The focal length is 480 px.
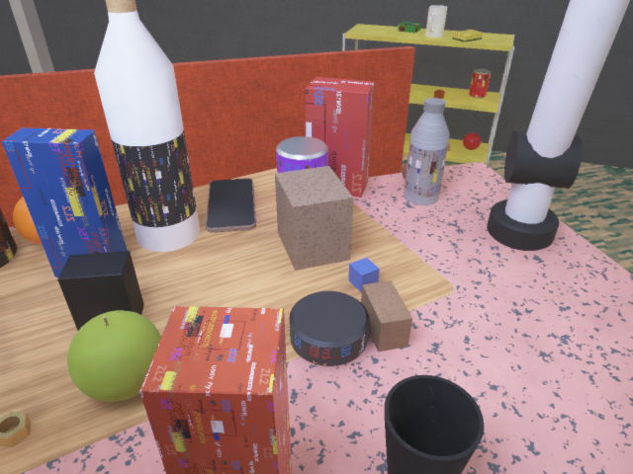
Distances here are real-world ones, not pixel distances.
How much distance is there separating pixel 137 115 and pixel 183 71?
1.555 ft

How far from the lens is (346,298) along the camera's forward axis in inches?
20.66

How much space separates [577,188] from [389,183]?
209.2 cm

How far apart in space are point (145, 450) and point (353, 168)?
1.615 ft

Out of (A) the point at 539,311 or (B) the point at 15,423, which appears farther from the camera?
(A) the point at 539,311

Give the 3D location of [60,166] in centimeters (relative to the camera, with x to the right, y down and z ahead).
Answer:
(-27.5, -7.6, 51.6)

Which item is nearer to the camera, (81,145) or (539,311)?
(81,145)

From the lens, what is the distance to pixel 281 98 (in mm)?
1061

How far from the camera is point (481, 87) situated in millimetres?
2079

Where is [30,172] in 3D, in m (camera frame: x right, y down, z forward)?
(-0.312, -0.071, 0.523)

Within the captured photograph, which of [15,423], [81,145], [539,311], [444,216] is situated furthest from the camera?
[444,216]

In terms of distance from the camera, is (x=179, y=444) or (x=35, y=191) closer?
(x=179, y=444)

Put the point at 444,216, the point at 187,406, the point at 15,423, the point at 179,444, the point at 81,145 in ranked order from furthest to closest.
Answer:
1. the point at 444,216
2. the point at 81,145
3. the point at 15,423
4. the point at 179,444
5. the point at 187,406

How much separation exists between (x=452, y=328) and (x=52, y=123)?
862 millimetres

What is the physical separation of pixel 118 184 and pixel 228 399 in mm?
927

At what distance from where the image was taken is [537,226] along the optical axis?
64.6cm

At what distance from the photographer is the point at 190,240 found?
66.8 cm

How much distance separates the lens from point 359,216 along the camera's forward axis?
2.396 feet

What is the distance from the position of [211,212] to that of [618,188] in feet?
8.188

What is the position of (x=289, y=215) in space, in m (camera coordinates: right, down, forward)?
(-0.034, -0.026, 0.595)

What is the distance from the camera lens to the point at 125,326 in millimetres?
433

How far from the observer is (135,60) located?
0.523 metres

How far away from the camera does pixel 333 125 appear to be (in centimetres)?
72.2
